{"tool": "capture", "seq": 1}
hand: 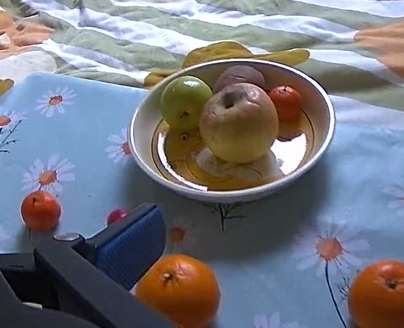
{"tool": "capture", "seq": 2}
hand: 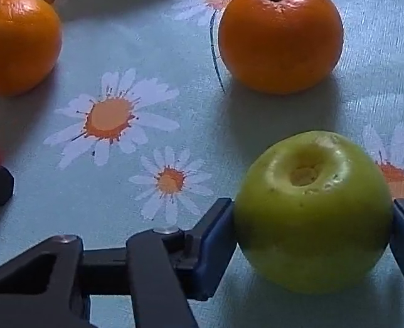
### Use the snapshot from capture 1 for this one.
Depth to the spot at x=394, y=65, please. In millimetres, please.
roughly 798 mm

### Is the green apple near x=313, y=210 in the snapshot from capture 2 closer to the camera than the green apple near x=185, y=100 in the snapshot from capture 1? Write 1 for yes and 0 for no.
1

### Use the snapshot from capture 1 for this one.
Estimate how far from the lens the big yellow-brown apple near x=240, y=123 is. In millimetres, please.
roughly 397 mm

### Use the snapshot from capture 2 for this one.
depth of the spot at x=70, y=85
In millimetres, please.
roughly 248 mm

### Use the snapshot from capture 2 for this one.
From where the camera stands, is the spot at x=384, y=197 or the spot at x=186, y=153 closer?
the spot at x=384, y=197

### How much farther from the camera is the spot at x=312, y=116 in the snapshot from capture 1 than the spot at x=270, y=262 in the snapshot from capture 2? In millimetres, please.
335 mm

